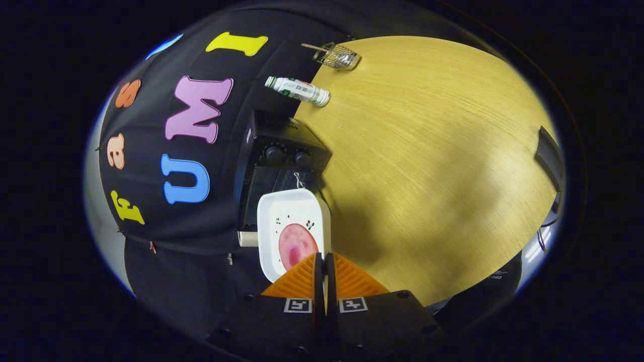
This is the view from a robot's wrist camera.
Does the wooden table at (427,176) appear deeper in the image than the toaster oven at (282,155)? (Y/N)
N
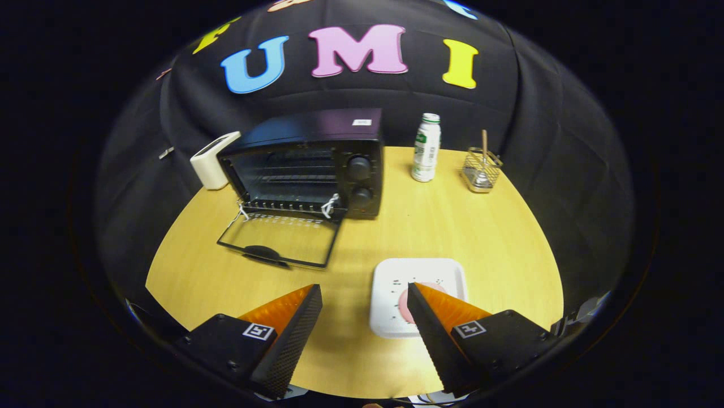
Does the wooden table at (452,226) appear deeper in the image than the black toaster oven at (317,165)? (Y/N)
N
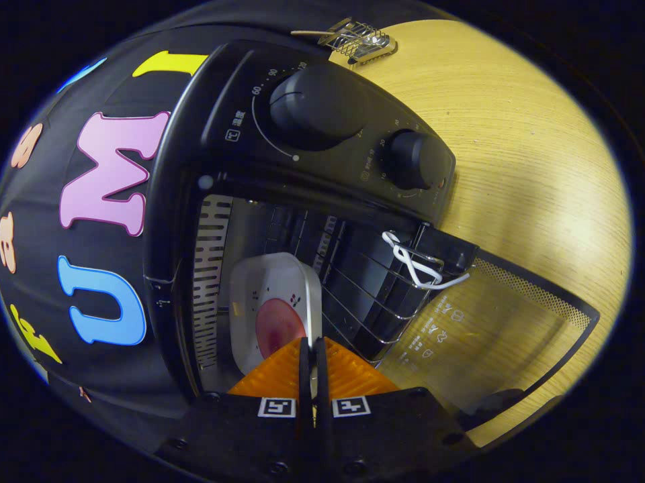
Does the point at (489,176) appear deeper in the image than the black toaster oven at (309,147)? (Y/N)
Y
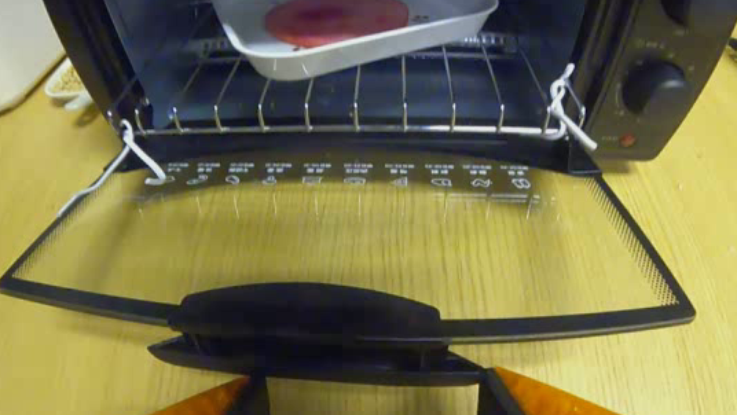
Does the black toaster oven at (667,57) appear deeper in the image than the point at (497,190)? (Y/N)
N
